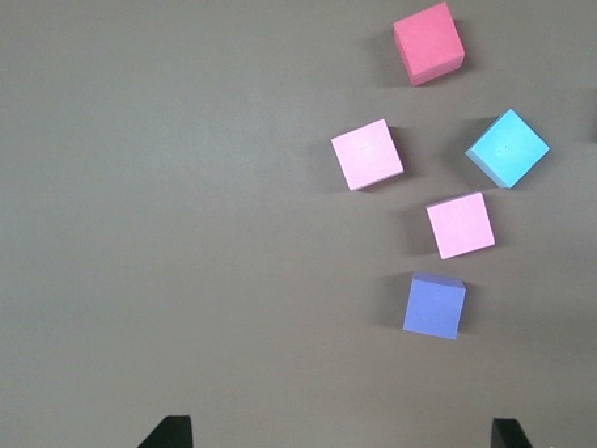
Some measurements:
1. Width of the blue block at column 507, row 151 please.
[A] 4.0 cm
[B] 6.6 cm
[B] 6.6 cm
